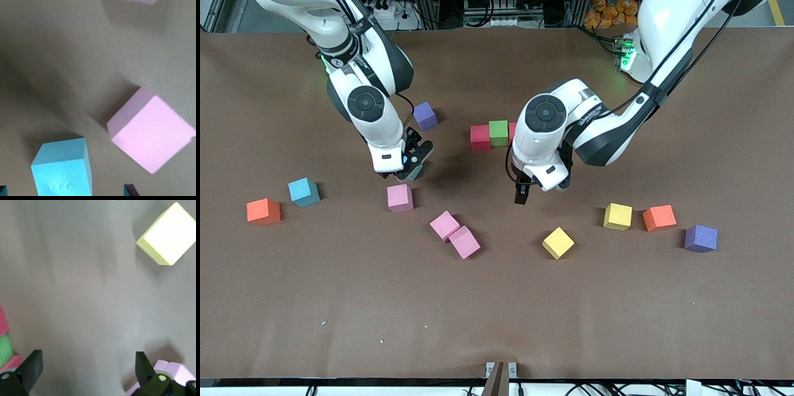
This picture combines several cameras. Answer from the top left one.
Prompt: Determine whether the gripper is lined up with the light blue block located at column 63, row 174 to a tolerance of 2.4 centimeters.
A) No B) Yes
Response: B

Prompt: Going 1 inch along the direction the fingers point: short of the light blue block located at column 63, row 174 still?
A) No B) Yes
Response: B

